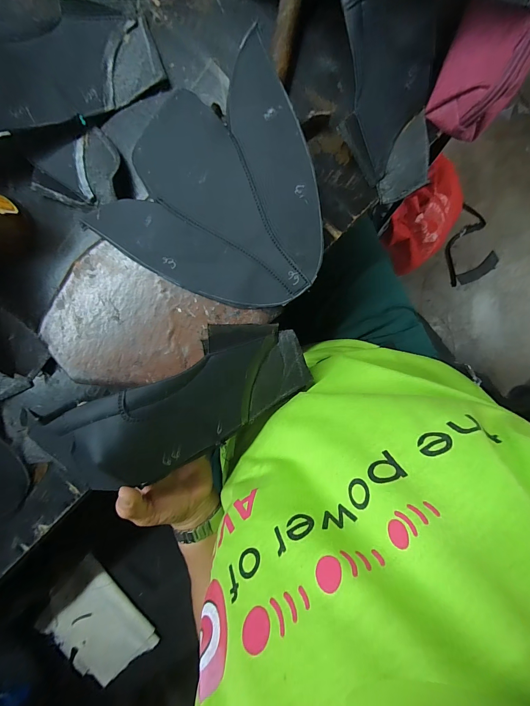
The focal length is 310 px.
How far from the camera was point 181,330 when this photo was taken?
33.2cm

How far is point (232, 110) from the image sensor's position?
0.927ft

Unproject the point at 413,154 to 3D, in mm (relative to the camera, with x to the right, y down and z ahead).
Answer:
(147, -197, 310)

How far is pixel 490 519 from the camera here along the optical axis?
0.505ft

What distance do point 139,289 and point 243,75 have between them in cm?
21.6

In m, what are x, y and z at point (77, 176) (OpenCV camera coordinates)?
(-0.193, -0.183, 0.322)

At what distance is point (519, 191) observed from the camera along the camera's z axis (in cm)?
93.6

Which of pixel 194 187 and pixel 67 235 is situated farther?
pixel 67 235

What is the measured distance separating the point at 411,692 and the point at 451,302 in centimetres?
110.4

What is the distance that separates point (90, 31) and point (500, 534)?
49.7cm

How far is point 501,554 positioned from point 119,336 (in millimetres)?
346

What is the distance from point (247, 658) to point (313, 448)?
0.133 meters

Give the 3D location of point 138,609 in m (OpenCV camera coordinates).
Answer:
(-0.265, 0.538, 0.659)

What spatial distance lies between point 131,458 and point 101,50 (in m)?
0.382

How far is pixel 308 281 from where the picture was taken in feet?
0.977

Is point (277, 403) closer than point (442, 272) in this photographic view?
Yes

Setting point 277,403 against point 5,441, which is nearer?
point 277,403

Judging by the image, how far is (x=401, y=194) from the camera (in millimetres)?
318

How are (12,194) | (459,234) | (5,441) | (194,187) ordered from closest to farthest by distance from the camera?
(194,187)
(12,194)
(5,441)
(459,234)

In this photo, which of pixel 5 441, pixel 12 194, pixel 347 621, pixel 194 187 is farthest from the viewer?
pixel 5 441

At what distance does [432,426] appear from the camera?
0.687ft

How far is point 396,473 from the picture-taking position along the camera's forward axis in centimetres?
19.8

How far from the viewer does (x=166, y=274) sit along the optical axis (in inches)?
12.59
